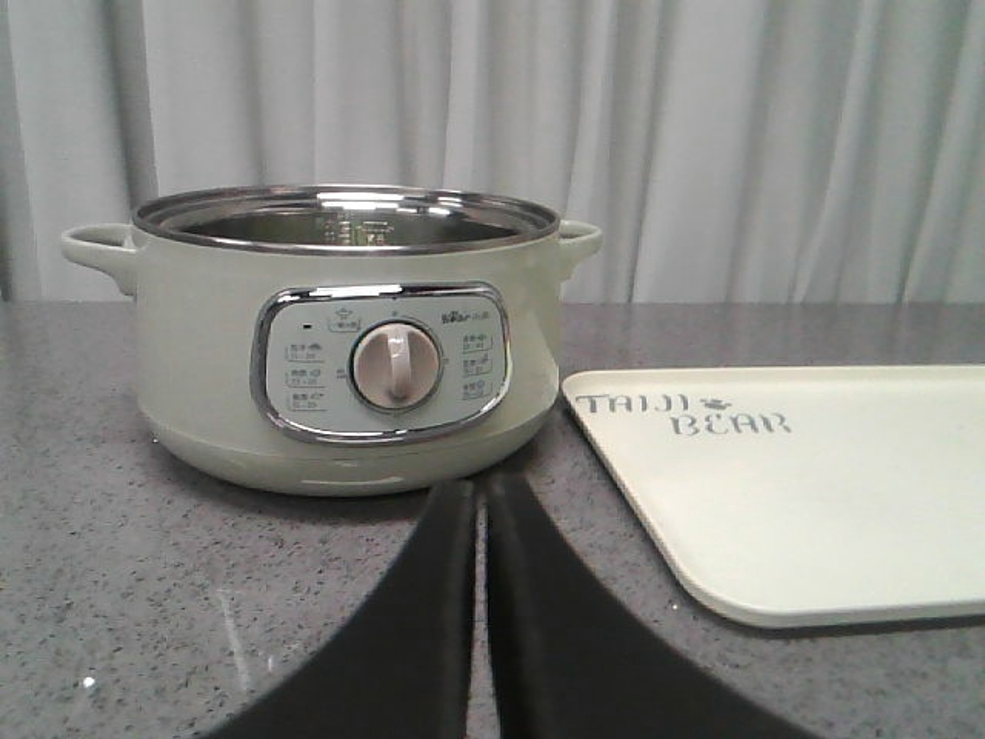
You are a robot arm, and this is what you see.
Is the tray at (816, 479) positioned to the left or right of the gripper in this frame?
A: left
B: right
B
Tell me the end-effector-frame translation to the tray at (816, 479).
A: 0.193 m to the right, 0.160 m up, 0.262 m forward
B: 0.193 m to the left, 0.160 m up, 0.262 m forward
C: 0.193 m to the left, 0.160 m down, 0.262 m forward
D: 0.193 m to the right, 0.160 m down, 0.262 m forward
D
